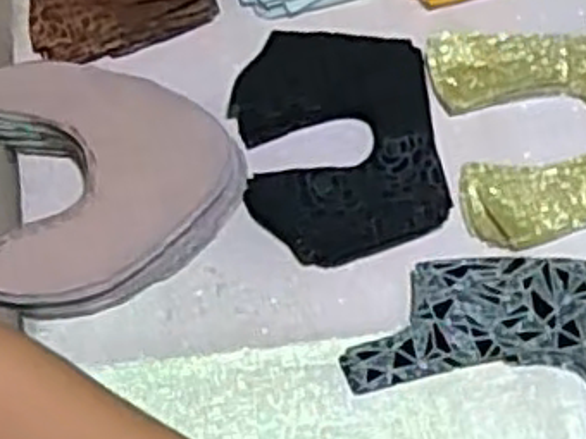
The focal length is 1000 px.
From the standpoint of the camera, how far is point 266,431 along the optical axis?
60.6 cm

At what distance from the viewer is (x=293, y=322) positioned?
0.64 meters

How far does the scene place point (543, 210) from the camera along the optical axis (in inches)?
26.61

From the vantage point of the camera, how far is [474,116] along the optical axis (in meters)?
0.71

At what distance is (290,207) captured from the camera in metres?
0.65

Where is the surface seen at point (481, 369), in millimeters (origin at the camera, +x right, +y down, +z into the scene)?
(116, 93, 623)

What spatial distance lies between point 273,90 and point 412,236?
0.459ft

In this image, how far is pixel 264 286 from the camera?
650 millimetres

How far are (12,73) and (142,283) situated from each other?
0.538 feet

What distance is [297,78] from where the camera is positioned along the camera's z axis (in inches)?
27.47

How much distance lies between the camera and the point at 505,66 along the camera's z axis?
720 millimetres

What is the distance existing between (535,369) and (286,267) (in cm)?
16.7

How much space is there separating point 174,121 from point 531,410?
0.28 meters

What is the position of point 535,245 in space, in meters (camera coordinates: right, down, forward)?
(0.158, 0.017, 0.670)

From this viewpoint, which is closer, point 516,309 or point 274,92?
point 516,309

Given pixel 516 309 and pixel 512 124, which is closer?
pixel 516 309

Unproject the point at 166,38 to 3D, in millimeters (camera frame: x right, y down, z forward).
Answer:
(-92, -131, 727)

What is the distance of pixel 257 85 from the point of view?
27.32 inches

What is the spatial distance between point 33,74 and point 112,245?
137 millimetres

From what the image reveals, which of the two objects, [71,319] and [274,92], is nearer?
[71,319]

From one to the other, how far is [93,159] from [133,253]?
0.07 m
